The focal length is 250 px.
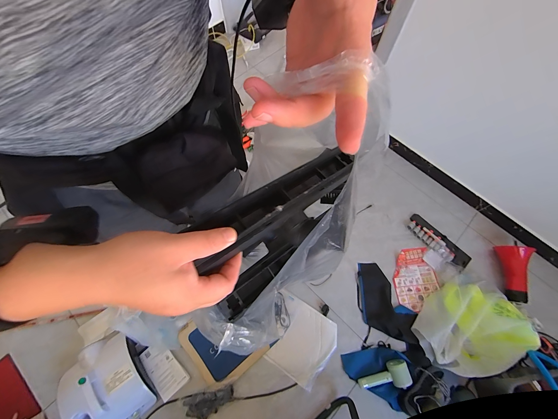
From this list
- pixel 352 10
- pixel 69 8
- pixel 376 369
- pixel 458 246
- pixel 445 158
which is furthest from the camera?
pixel 445 158

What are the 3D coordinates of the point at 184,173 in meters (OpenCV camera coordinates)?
(-0.108, -0.041, 0.282)

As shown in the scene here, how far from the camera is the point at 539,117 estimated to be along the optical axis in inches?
34.32

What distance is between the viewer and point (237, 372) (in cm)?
95.8

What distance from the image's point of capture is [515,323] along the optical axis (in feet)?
3.093

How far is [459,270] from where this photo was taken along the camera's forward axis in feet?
3.775

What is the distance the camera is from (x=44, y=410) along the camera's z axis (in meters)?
0.944

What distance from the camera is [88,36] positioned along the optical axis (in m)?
0.177

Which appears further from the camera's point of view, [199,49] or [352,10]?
[199,49]

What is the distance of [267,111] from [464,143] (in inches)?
56.72

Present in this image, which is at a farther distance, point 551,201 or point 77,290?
point 551,201

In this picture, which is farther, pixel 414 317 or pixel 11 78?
pixel 414 317

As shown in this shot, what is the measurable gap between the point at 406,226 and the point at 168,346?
1.224 metres

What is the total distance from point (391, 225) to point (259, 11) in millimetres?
1205

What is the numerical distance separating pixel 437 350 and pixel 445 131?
1031 millimetres

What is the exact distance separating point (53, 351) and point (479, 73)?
222.0 centimetres

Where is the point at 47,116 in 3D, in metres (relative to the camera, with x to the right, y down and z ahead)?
(-0.193, -0.077, 0.205)

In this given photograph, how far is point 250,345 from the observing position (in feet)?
0.913

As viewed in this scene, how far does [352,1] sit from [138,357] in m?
1.205

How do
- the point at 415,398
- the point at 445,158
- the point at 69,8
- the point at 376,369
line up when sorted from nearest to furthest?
the point at 69,8, the point at 415,398, the point at 376,369, the point at 445,158

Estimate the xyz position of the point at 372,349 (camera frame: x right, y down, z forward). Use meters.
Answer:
(0.392, 0.584, 1.028)

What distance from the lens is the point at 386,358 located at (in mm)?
1005

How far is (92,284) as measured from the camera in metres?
0.182
